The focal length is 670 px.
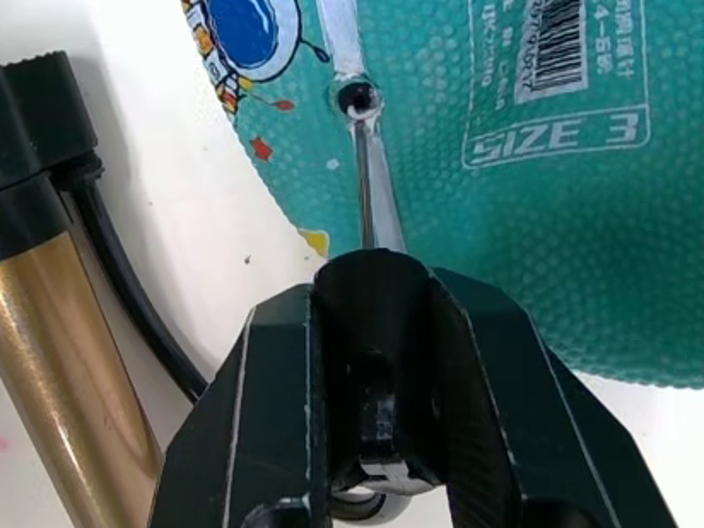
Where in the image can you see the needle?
(364, 185)

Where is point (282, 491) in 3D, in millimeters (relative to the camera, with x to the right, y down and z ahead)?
(-6, 21, 60)

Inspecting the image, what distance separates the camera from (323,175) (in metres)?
0.122

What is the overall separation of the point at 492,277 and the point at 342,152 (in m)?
0.035

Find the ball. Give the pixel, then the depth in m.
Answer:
[580, 74], 0.112 m

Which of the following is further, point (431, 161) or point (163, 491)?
point (431, 161)

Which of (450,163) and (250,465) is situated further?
(450,163)

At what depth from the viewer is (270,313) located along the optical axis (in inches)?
3.31

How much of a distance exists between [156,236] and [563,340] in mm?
94

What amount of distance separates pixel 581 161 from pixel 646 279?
22mm

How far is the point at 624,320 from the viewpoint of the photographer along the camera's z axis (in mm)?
117

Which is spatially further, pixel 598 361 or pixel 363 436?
pixel 598 361

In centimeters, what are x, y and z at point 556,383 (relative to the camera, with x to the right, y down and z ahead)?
(2.1, 1.2, 7.1)

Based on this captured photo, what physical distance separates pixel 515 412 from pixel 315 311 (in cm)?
3.1

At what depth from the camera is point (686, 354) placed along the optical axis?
0.114 metres

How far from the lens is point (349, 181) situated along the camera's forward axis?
121mm

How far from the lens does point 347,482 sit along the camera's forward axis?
0.275 ft

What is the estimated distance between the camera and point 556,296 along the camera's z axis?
0.120 meters

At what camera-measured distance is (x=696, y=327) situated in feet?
0.367
